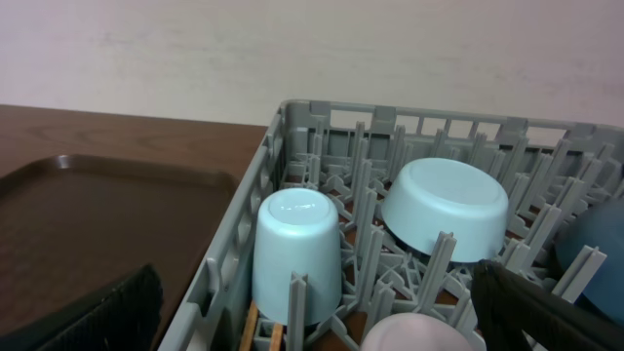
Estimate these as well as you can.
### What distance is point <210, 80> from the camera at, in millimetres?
592 millimetres

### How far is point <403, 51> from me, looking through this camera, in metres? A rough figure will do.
0.54 metres

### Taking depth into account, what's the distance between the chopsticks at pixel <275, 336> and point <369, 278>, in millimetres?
85 millimetres

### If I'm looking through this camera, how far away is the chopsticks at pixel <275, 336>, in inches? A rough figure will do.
9 inches

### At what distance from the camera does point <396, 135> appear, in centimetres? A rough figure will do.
46 centimetres

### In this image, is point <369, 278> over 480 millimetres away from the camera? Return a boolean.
false

